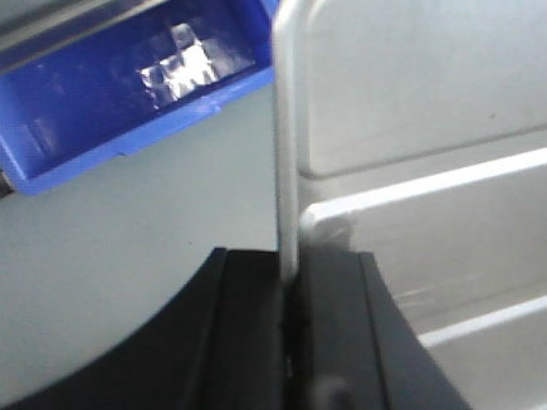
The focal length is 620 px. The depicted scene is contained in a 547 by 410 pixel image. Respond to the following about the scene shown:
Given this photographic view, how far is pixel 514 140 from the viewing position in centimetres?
14.1

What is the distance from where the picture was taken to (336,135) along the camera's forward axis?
128mm

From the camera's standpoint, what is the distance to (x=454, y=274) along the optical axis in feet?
0.503

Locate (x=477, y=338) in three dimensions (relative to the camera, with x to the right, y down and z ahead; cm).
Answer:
(5.3, 3.5, 16.5)

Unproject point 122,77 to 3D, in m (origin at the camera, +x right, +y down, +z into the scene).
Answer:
(-0.212, -0.179, 0.866)

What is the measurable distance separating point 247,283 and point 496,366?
10.0cm

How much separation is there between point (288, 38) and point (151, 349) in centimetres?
5.6

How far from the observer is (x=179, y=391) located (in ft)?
0.230

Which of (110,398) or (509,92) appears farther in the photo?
(509,92)

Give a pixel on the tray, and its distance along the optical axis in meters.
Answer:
(494, 137), 0.139 meters

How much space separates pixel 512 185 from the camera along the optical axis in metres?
0.146

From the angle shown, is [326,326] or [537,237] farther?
[537,237]

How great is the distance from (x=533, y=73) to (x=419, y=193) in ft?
0.118

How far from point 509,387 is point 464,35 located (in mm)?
105

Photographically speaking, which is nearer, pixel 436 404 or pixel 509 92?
pixel 436 404

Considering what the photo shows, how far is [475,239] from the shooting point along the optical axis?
150 millimetres

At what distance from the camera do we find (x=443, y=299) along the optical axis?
15.6 cm

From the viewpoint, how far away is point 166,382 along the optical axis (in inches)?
2.82
